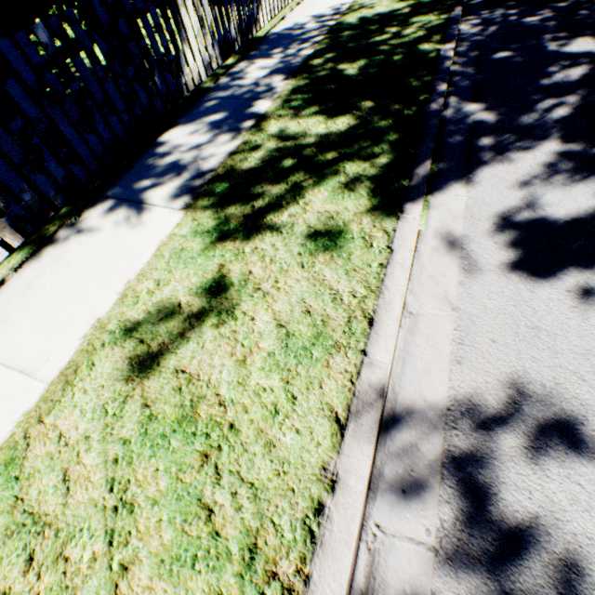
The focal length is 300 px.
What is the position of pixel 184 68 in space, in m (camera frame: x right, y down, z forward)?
(-1.63, -3.31, 4.29)

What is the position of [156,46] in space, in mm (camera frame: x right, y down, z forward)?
(-1798, -3210, 3797)

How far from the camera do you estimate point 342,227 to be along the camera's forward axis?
2512 millimetres

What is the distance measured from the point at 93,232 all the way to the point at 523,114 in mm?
4746

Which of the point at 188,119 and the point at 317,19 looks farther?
the point at 317,19

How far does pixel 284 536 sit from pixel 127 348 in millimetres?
1524

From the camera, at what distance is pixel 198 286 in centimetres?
232

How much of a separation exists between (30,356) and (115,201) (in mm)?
1710

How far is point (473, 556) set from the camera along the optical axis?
139 cm

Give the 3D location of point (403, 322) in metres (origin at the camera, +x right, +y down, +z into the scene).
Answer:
(0.75, 0.17, 2.10)

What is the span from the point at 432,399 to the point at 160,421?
5.37 feet

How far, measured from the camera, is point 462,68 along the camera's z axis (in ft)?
13.6

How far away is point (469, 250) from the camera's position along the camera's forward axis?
7.80ft

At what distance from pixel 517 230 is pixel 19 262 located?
4347 millimetres

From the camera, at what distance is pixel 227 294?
2.25m

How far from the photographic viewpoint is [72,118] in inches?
121

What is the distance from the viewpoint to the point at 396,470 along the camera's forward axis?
161cm

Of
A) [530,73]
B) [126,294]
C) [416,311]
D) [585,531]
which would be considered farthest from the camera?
[530,73]

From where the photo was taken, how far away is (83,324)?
2.25 meters

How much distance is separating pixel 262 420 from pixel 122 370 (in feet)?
3.39

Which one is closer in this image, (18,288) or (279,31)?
(18,288)

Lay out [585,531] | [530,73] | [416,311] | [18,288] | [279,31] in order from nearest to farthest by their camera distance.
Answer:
[585,531] → [416,311] → [18,288] → [530,73] → [279,31]

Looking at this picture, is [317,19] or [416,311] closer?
[416,311]
